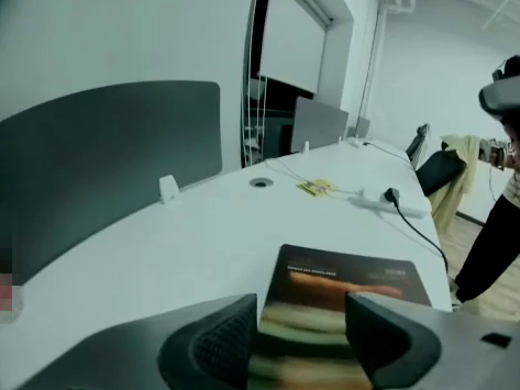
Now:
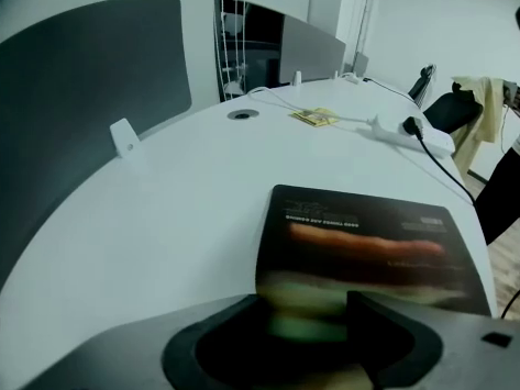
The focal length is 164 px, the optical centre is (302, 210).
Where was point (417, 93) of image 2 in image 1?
[413, 151]
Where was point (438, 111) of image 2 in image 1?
[430, 168]
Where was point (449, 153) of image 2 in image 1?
[427, 212]
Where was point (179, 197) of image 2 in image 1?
[216, 245]
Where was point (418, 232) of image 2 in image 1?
[380, 280]
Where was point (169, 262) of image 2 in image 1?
[209, 287]
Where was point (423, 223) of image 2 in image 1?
[387, 274]
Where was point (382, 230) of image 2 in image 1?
[352, 277]
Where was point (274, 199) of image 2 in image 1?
[281, 254]
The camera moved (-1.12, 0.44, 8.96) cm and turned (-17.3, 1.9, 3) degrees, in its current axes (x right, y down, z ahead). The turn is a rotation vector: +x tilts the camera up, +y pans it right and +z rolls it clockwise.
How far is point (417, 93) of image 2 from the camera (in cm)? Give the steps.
Same point in image 1: (413, 151)
Lens distortion: too large to triangulate
Depth by eye: about 121.9 cm
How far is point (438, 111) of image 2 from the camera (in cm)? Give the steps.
Same point in image 1: (430, 168)
Lens distortion: too large to triangulate
Depth by eye: about 65.5 cm
